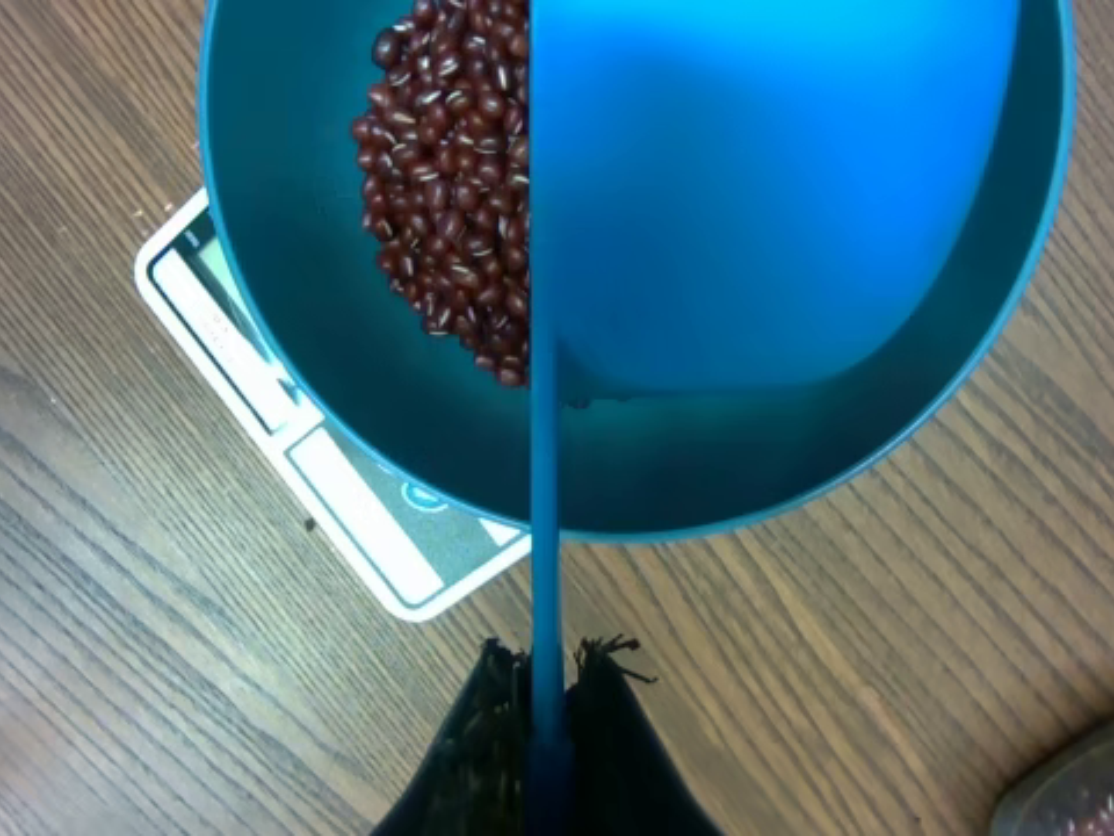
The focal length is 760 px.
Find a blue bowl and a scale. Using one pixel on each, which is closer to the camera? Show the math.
Blue bowl: pixel (685, 465), depth ≈ 17.7 cm
Scale: pixel (423, 549), depth ≈ 24.4 cm
Comparison: 17.7 < 24.4
Closer to the camera: blue bowl
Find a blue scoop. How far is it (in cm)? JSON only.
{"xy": [764, 128], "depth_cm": 16.4}
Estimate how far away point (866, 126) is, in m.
0.158
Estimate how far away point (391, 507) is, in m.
0.243
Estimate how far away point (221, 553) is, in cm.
26.6
